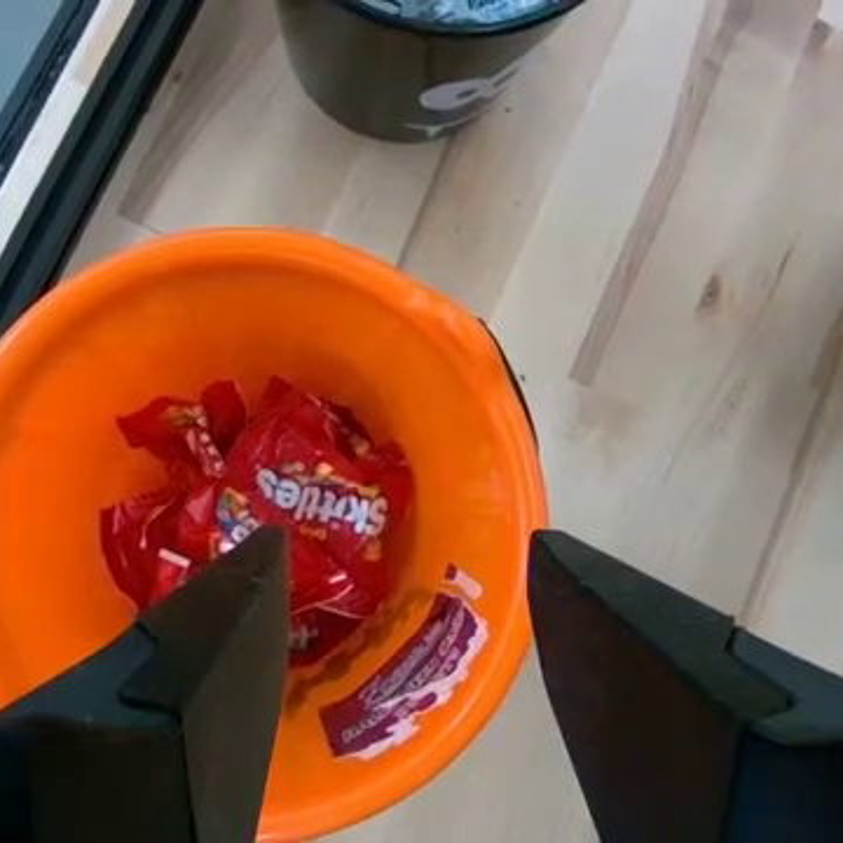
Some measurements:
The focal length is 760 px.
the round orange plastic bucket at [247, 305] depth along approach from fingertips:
5.4 inches
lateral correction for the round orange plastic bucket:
left
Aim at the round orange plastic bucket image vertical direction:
up
